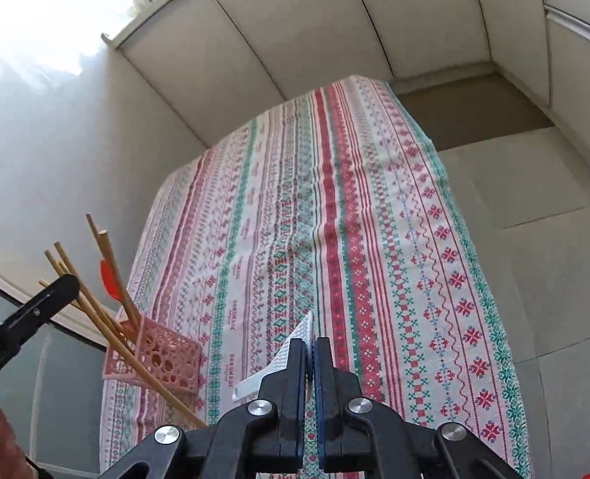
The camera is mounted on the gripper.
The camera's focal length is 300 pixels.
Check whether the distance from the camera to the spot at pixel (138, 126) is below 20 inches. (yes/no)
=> No.
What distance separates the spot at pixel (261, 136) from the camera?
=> Approximately 610 millimeters.
